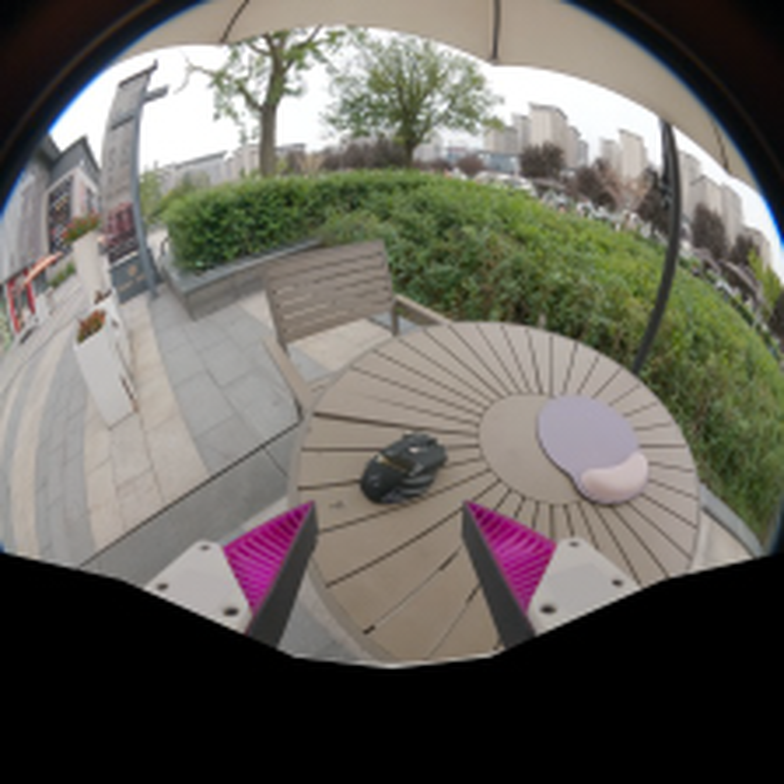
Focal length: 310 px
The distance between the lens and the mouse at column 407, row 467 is 39.2 cm.
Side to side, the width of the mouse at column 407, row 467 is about 11.1 cm.
